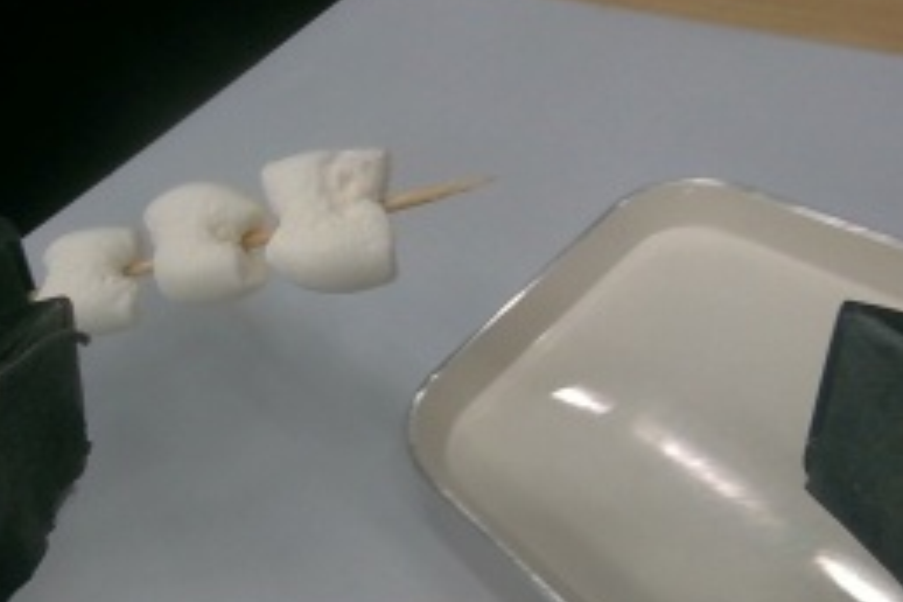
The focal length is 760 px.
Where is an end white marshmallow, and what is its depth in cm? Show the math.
Position in the image: (85, 260)
Edge pixels: (84, 330), (92, 229)
Size in pixels = √((92 - 84)² + (330 - 229)²) = 101 px
Actual size ≈ 2.1 cm
Depth = focal length × actual size / size in pixels = 760 × 2.1 / 101 = 15.8 cm
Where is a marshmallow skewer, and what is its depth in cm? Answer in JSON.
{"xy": [260, 236], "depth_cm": 14.0}
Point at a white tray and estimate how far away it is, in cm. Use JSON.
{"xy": [610, 418], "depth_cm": 24.4}
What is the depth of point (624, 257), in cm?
28.4
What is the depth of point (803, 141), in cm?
29.2
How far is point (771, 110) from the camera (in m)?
0.310
